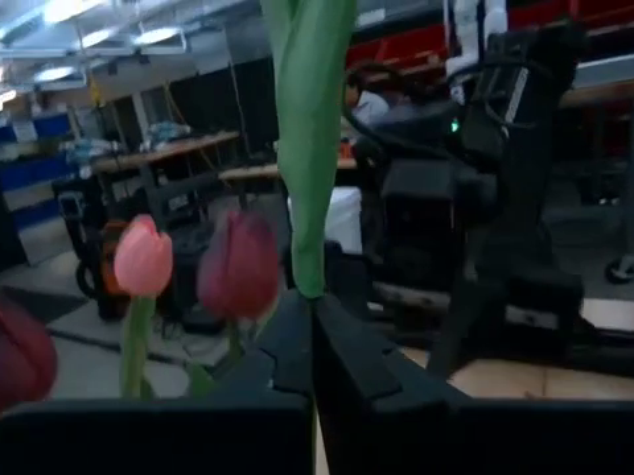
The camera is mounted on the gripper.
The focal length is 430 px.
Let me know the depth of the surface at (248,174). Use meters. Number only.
2.97
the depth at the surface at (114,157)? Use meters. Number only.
3.57
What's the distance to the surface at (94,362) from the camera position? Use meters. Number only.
2.29
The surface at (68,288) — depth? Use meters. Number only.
3.52
